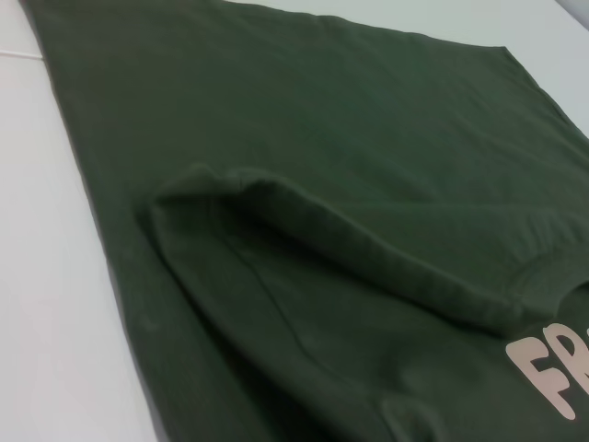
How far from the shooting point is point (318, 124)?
0.377 m

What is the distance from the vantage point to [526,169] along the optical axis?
468 millimetres

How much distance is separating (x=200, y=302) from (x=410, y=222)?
160 millimetres

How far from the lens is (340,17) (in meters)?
0.522

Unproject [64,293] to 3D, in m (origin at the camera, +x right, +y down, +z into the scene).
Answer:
(-0.085, 0.026, 0.216)

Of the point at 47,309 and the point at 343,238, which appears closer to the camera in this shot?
the point at 47,309

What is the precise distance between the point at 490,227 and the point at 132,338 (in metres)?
0.259

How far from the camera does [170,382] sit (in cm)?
20.9

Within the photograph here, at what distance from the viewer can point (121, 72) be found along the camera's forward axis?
324mm

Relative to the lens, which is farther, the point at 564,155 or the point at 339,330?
the point at 564,155

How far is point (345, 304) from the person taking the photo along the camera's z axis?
0.871 feet

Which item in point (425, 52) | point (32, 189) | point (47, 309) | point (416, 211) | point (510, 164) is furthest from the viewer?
point (425, 52)

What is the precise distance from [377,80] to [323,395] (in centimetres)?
30.8

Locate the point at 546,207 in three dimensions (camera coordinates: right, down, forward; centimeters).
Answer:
(19.8, -1.3, 43.5)

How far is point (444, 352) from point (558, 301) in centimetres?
11.3

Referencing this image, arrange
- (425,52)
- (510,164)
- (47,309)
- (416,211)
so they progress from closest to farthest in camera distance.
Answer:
(47,309) < (416,211) < (510,164) < (425,52)

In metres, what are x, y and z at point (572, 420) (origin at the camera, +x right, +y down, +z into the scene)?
(0.142, 0.098, 0.282)

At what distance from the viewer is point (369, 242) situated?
11.04 inches

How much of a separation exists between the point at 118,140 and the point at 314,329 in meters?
0.137

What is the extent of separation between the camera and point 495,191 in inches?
16.54

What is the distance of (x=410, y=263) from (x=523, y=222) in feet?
0.522

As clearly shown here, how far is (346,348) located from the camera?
251 millimetres
